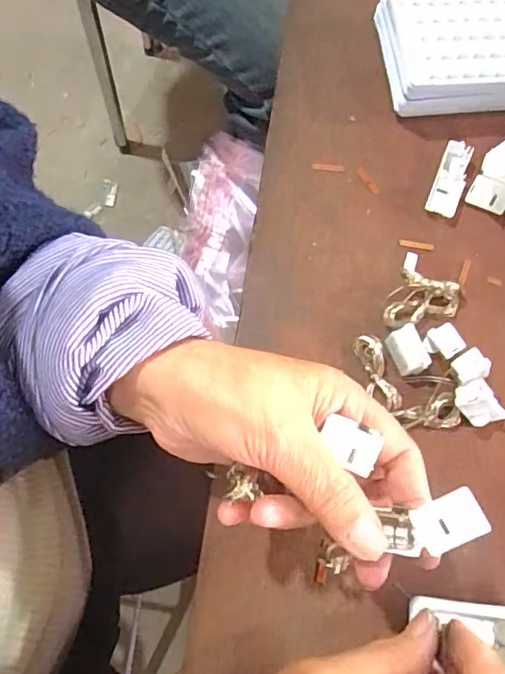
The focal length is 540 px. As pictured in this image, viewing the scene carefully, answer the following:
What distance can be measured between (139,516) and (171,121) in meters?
1.10

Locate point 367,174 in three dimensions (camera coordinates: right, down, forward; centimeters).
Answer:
(7.9, -11.4, 36.5)

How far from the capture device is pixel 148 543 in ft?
1.73

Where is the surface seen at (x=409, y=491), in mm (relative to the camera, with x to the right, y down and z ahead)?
(73, 70, 253)

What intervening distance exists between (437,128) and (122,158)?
0.99m

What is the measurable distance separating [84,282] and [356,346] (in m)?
0.16

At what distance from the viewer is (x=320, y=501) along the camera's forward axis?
0.23 metres

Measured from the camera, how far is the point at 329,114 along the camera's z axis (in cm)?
38.0

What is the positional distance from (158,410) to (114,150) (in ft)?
3.69

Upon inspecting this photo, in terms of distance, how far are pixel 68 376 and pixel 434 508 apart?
0.566 ft

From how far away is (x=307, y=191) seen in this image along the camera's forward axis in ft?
1.20

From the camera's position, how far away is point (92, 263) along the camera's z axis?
269mm

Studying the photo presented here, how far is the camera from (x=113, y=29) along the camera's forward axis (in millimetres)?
1303

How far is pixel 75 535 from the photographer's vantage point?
428 millimetres

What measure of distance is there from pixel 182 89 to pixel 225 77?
67.3 centimetres

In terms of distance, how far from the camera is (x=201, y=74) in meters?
1.25

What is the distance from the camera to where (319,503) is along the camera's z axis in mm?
230

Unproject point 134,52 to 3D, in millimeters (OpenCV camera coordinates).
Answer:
(-300, -727, 1325)
